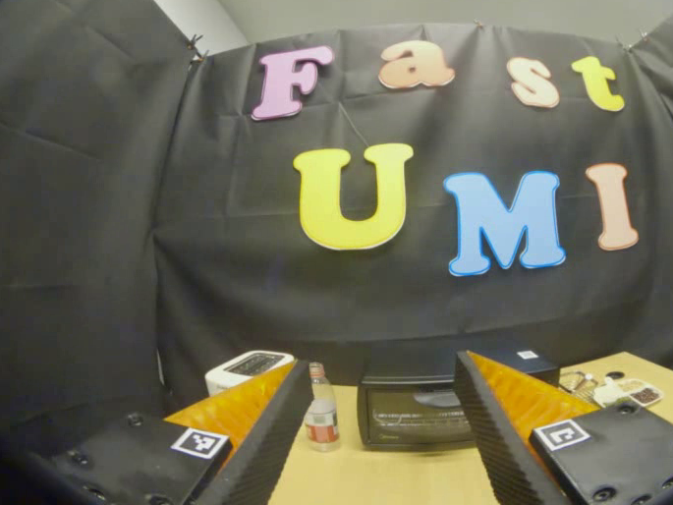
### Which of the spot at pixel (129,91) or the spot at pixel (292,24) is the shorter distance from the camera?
The spot at pixel (129,91).

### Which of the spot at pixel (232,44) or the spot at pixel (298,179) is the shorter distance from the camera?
The spot at pixel (298,179).

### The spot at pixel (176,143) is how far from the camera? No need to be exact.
Roughly 1.00m.

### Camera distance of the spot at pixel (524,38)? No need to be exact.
Roughly 0.80m.

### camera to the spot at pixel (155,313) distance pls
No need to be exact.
Roughly 0.89m.

